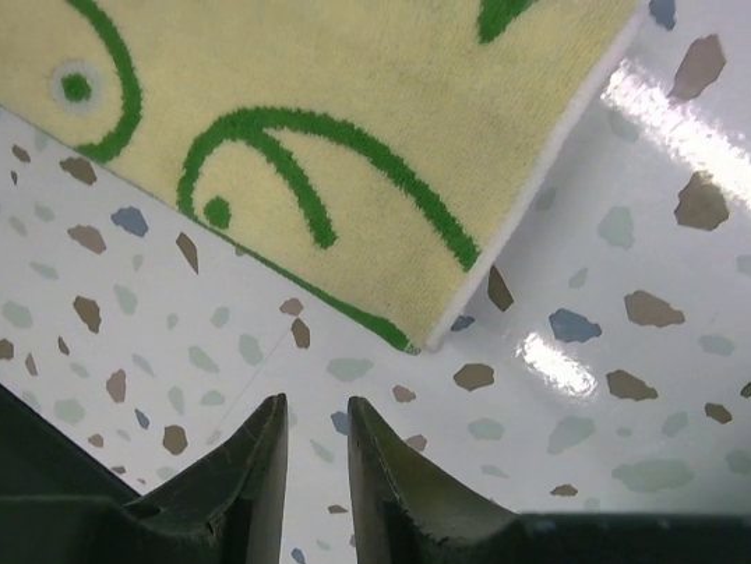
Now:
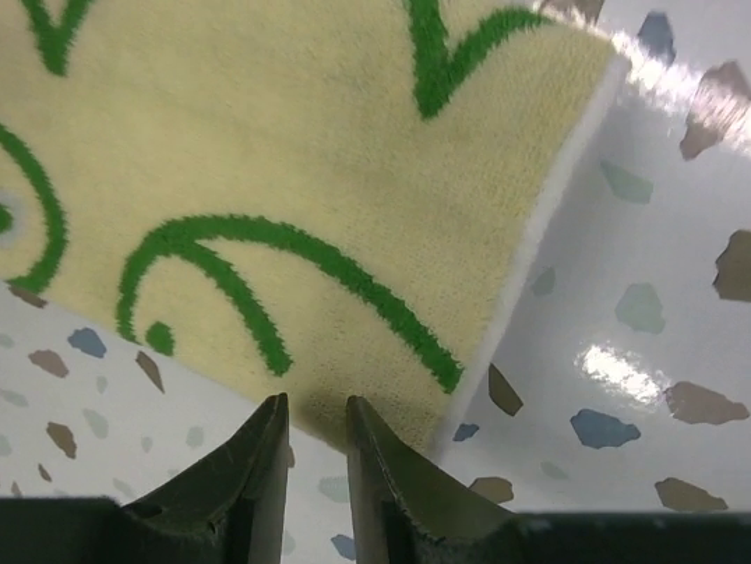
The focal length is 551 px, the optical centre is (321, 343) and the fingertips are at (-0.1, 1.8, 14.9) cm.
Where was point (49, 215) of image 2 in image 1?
[127, 91]
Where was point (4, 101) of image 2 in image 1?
out of view
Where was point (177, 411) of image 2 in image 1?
[208, 290]
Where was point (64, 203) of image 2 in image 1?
[143, 81]
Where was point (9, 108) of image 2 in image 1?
out of view
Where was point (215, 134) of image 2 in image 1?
[298, 36]
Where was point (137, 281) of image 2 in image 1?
[202, 160]
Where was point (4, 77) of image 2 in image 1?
out of view
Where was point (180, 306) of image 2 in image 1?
[240, 185]
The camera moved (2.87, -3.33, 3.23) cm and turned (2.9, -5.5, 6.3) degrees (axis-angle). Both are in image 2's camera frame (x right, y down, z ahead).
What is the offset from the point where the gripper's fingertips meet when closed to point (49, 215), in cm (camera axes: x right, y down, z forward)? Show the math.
Match in image 1: (127, 91)
Lens distortion: small
Corrected for the turn = (127, 91) rotated by (-2.9, 5.5, -6.3) degrees = (164, 150)
Shift in x = 164 - 49 = 115 px
Pixels from centre = 164 - 321 = -157 px
Depth = (focal length · move right - pixels from centre · move ahead) / shift = (551 · 2.87 - (-157) · 3.23) / 115 = (1581.37 - (-507.11)) / 115 = 2088.48 / 115 = 18.2 cm
Right of the camera = (x - centre x) · depth / focal length = (49 - 321) · 18.2 / 551 = -9.0 cm
Down from the camera = (y - centre y) · depth / focal length = (215 - 343) · 18.2 / 551 = -4.2 cm
Offset = (right, down, depth) - fingertips = (-9.0, -4.2, 18.2) - (-0.1, 1.8, 14.9) = (-8.9, -6.0, 3.3) cm
Between the fingers? no
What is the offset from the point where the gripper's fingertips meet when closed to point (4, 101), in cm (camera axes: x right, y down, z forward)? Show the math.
Match in image 1: out of view, so can't triangulate
Estimated depth ≈ 17.3 cm
Right of the camera ≈ -10.1 cm
Down from the camera ≈ -7.7 cm
Offset = (right, down, depth) - fingertips = (-10.1, -7.7, 17.3) - (-0.1, 1.8, 14.9) = (-10.0, -9.5, 2.4) cm
Between the fingers? no
